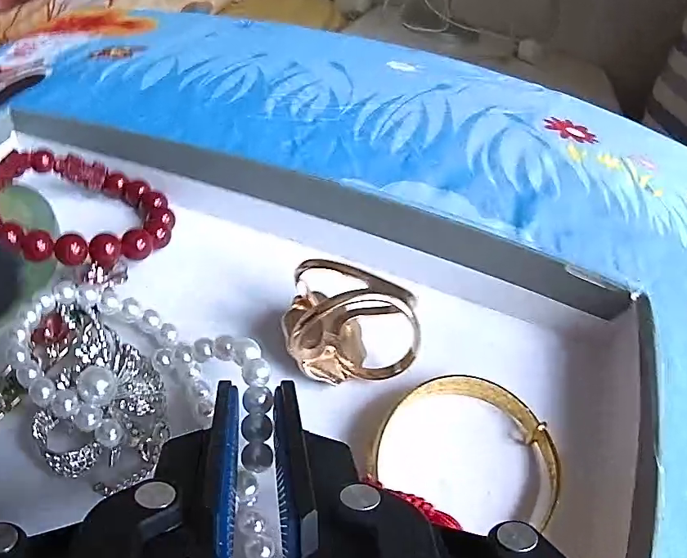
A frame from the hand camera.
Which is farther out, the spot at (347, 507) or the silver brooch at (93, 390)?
silver brooch at (93, 390)
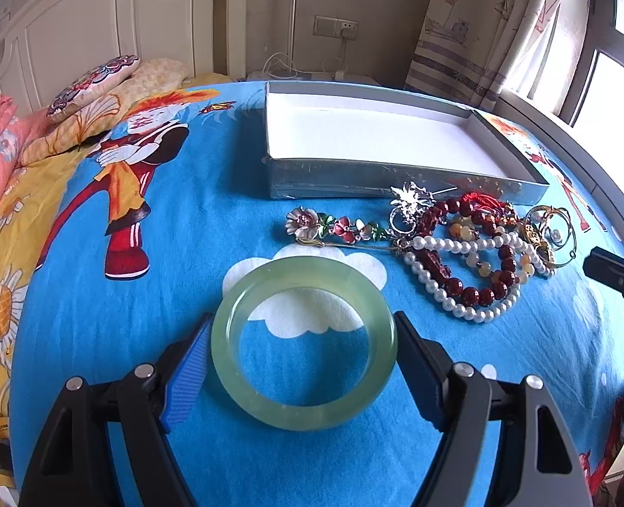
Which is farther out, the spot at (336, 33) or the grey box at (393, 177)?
spot at (336, 33)
